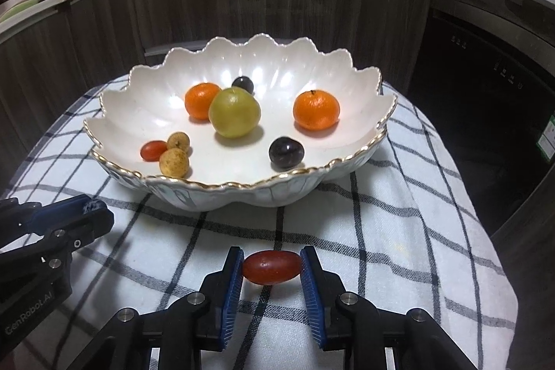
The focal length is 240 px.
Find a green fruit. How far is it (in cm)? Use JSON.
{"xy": [234, 113], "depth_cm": 19.6}
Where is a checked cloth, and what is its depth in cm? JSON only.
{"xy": [402, 235], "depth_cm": 15.7}
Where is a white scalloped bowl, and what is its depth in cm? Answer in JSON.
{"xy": [230, 171], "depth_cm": 19.9}
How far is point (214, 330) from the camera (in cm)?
6.2
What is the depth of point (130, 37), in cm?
64.6
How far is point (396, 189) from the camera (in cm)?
18.5
